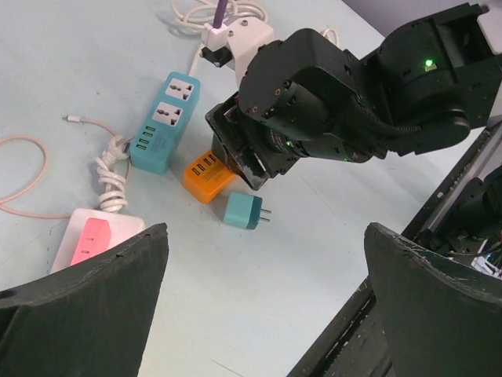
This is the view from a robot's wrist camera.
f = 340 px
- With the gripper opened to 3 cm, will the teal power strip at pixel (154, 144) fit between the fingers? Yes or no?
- no
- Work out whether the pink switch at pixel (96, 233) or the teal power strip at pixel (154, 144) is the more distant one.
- the teal power strip
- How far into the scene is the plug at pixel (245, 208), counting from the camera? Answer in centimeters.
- 44 cm
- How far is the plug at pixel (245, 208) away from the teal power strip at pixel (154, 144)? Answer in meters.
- 0.14 m
